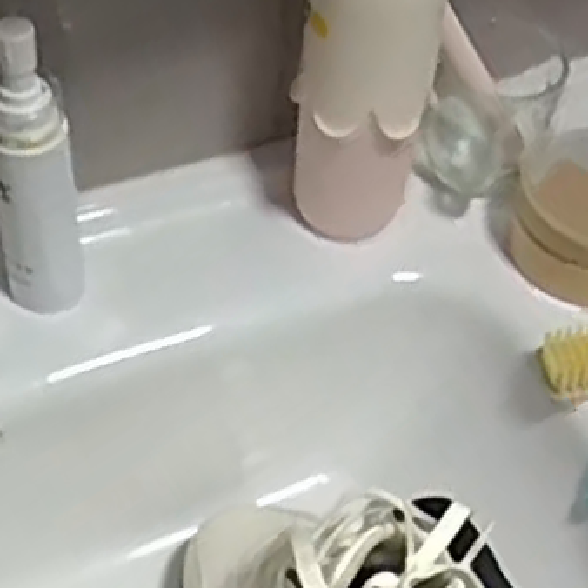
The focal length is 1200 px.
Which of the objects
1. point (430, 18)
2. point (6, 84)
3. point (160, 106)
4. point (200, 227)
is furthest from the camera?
point (160, 106)

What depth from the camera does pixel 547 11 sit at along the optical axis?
3.437ft

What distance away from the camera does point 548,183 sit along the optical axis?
2.360 feet

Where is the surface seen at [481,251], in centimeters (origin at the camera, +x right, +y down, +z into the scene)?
(11.5, -2.6, 74.1)

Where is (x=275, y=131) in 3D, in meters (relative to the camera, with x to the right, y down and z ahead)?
(-0.011, -0.100, 0.746)

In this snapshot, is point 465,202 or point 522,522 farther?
point 465,202

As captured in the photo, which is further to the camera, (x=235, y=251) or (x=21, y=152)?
(x=235, y=251)

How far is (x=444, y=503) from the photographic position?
1.803 feet

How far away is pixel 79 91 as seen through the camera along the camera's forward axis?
1019 mm

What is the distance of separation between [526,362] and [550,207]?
96 mm

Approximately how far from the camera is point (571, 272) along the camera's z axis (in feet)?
2.301

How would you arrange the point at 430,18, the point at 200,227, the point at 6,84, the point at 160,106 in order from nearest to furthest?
the point at 6,84, the point at 430,18, the point at 200,227, the point at 160,106

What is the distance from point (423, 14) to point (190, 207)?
18.5cm

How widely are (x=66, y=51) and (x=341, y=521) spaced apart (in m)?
0.587

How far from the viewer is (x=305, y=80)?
2.193 feet

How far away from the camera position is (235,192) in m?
0.749

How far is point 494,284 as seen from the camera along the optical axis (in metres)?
0.722

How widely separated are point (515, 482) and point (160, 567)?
21.1cm

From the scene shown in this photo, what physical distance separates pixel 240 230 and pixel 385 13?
180 mm

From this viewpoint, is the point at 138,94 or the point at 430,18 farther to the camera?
the point at 138,94

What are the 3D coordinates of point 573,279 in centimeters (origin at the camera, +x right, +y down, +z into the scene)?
(16.2, -0.8, 70.1)

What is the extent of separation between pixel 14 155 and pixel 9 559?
8.84 inches

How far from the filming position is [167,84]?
1.001 meters
